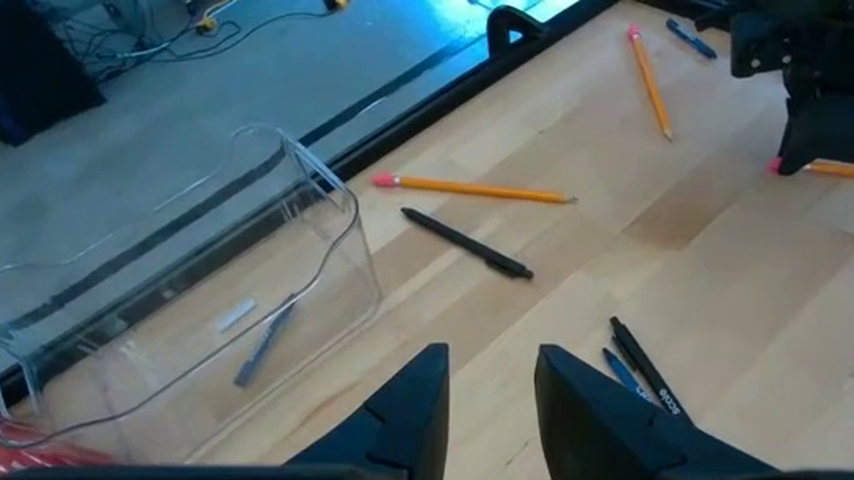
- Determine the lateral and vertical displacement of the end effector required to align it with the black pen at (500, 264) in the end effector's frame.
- right 1.4 inches, then down 2.8 inches
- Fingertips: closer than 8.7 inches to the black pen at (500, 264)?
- no
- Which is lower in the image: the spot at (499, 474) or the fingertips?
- the spot at (499, 474)
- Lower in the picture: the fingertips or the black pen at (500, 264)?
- the fingertips
